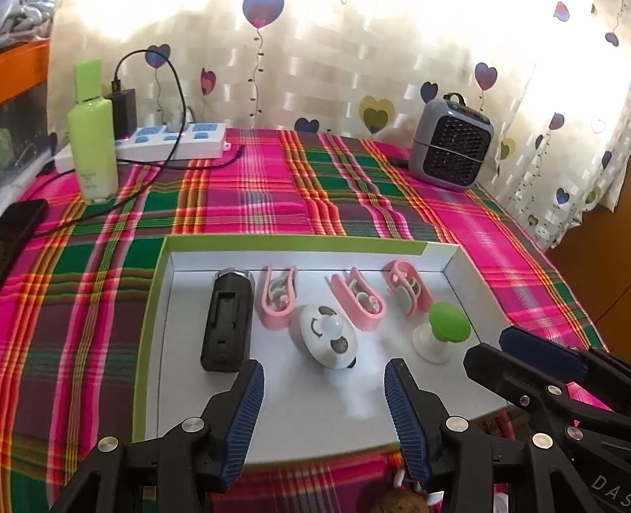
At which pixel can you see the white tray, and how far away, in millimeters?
(156, 328), 155 millimeters

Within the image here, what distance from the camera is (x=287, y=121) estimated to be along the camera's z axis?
48.1 centimetres

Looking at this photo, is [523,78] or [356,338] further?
[523,78]

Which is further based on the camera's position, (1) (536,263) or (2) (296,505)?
(1) (536,263)

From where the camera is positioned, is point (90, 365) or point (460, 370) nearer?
point (90, 365)

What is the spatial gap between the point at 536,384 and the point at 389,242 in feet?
0.503

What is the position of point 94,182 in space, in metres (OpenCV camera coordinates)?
(-0.224, -0.082, 0.239)

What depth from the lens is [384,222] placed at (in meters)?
0.307

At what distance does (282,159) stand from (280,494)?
365 mm

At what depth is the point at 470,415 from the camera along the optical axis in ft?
0.538

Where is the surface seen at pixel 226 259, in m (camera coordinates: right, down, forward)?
(-0.064, 0.001, 0.211)

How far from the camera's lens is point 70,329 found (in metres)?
0.155

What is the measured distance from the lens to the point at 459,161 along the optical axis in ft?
1.273

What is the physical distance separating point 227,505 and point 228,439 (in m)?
0.085

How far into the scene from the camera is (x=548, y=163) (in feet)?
2.166

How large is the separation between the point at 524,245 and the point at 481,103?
364 millimetres

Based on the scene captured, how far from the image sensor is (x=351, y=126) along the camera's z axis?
53.2cm

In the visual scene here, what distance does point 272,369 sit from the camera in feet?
0.556
